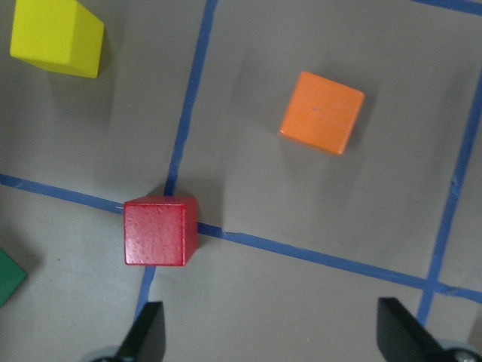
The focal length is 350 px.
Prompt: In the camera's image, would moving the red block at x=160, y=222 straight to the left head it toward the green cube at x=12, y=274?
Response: Yes.

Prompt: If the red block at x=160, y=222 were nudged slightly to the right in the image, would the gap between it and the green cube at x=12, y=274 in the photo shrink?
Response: No.

